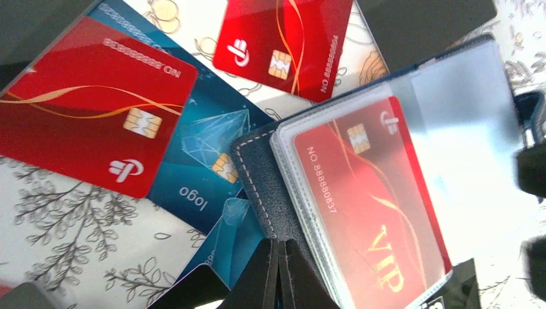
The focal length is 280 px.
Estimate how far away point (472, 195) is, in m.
0.13
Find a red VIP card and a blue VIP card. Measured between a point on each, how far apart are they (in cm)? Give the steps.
Red VIP card: at (91, 107), depth: about 9.8 cm
Blue VIP card: at (196, 183), depth: about 10.9 cm
Gap in the image plane: about 4.4 cm
Depth gap = 10.9 - 9.8 = 1.1 cm
Distance = sqrt(gap in the image plane^2 + depth gap^2) = sqrt(4.4^2 + 1.1^2) = 4.5 cm
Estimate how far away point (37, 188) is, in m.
0.09
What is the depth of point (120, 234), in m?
0.10
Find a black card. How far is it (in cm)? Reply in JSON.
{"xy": [416, 27], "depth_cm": 14.2}
